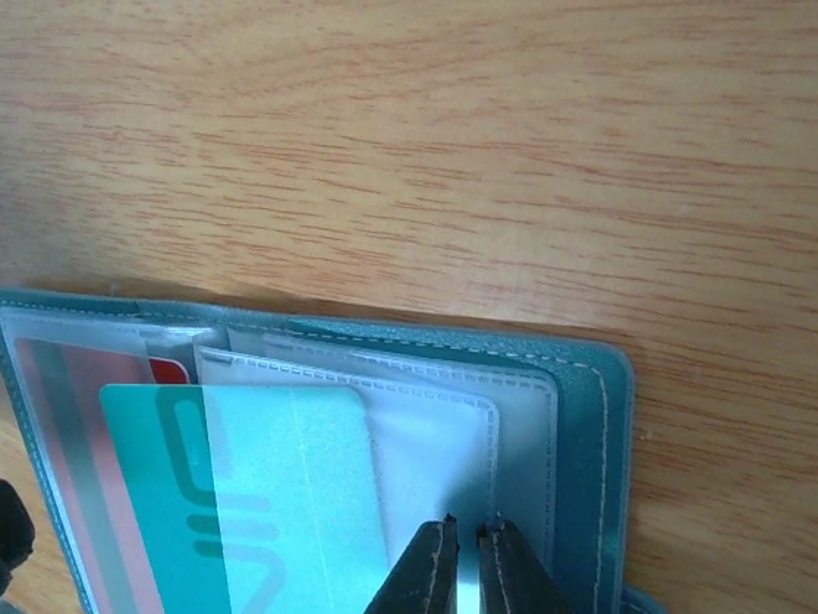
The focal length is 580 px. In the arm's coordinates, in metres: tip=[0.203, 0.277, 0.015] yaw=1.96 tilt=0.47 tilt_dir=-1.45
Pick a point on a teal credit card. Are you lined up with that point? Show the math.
Teal credit card: pixel (252, 490)
Spot straight below the gripper: (468, 551)
Gap right in the picture: about -0.039 m
Gap up in the picture: about 0.004 m
Picture right, in the arm's axes = (cos(yaw), sin(yaw)) = (cos(1.96), sin(1.96)) = (-0.379, 0.925)
Picture up, in the arm's axes = (-sin(yaw), cos(yaw)) = (-0.925, -0.379)
Move = gap right * picture right + gap up * picture up = -0.039 * (-0.379, 0.925) + 0.004 * (-0.925, -0.379) = (0.011, -0.038) m
Target = tip + move = (0.203, 0.277) + (0.011, -0.038) = (0.214, 0.239) m
Length of the move = sqrt(0.011^2 + (-0.038)^2) = 0.040 m
Lined up (within 0.02 m)? 0.040 >= 0.02, so no
